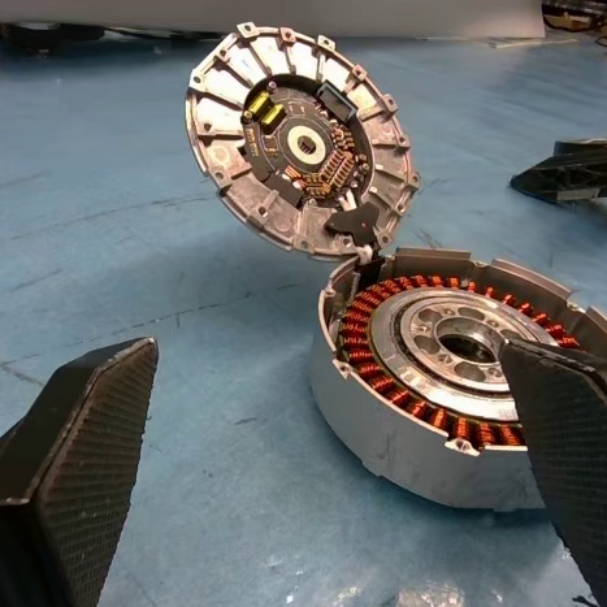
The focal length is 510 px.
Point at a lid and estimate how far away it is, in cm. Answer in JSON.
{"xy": [302, 146], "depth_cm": 18.1}
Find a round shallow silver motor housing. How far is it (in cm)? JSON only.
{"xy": [432, 341], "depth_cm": 15.0}
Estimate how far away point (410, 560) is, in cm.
12.1
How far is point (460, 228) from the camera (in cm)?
26.9
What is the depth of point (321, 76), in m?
0.187
